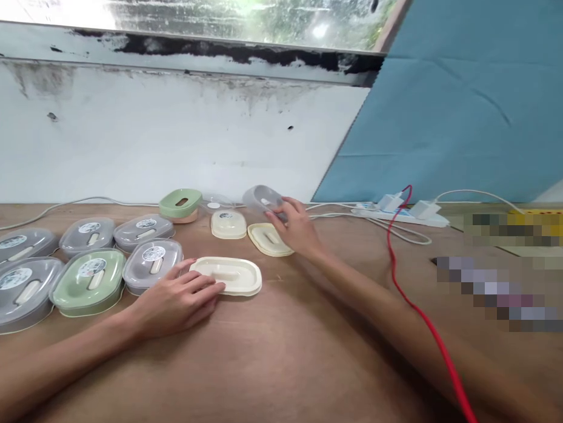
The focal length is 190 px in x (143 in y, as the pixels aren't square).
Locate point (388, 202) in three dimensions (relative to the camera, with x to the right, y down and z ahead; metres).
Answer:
(0.307, -0.035, 0.738)

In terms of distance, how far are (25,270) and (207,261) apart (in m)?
0.300

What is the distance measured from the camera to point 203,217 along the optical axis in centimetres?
51.3

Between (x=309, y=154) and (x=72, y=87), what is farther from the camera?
(x=309, y=154)

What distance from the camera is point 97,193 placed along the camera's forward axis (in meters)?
0.425

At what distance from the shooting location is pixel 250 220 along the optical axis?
0.643 metres

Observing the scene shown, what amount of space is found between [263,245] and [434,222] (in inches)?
22.30

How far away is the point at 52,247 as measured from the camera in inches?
10.39

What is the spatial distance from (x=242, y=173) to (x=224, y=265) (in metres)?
0.362

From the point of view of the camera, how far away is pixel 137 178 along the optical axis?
455 mm

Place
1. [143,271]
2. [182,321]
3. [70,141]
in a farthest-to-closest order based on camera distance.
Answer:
1. [70,141]
2. [143,271]
3. [182,321]

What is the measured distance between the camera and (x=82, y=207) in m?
0.424

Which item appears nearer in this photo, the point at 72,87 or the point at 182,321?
the point at 182,321

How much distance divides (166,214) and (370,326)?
18.03 inches

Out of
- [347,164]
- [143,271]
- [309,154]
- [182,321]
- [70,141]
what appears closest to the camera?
[182,321]

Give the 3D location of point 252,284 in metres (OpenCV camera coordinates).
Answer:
(-0.049, 0.170, 0.339)

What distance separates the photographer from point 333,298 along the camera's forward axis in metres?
0.375

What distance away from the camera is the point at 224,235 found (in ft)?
1.491

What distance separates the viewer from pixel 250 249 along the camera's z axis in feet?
1.448

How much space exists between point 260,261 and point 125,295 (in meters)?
0.267

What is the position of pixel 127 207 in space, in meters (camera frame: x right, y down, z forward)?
(-0.456, -0.018, 0.473)

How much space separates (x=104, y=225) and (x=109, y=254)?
0.428 feet

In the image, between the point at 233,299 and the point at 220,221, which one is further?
the point at 220,221
